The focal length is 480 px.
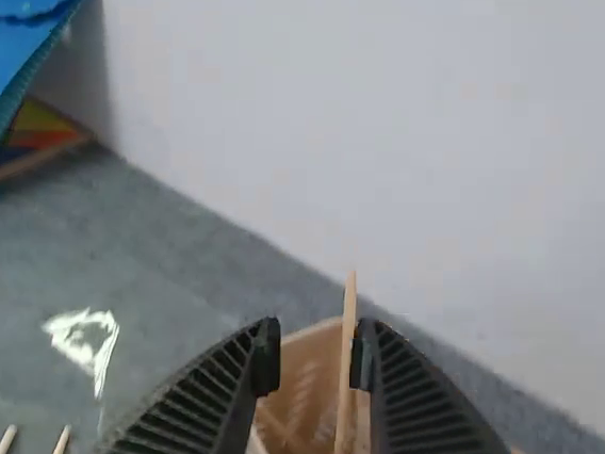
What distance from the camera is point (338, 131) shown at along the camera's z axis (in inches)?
14.46

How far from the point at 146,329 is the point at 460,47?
12.31 inches

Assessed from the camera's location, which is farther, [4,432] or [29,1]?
[29,1]

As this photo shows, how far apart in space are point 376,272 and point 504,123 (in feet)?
0.590

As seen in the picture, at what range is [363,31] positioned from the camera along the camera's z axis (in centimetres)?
31.4

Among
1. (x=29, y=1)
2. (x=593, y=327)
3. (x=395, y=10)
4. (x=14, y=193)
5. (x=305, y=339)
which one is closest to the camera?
(x=305, y=339)

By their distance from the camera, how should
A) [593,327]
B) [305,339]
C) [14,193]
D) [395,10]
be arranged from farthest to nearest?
[14,193]
[593,327]
[395,10]
[305,339]

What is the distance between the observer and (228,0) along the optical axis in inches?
14.17

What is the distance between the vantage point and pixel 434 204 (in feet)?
1.165

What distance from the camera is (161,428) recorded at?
8.6 centimetres

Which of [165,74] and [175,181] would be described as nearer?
[165,74]

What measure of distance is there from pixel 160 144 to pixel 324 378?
0.322m

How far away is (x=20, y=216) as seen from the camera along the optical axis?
1.517 ft

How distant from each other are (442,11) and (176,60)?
236 mm

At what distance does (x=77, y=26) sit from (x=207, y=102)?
0.516 ft

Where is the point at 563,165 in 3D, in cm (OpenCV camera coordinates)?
(15.9, -3.7, 28.9)

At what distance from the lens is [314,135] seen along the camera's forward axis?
1.255 feet

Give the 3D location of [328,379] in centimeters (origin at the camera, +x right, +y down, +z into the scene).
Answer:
(1.5, 8.9, 27.7)

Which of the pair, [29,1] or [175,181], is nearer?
[29,1]

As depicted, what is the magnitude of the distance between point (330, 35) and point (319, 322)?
0.238 meters

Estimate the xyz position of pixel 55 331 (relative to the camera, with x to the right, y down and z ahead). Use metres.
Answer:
(-0.193, 0.082, 0.382)

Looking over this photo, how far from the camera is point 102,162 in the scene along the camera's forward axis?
1.759 ft

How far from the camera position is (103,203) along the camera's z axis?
493mm
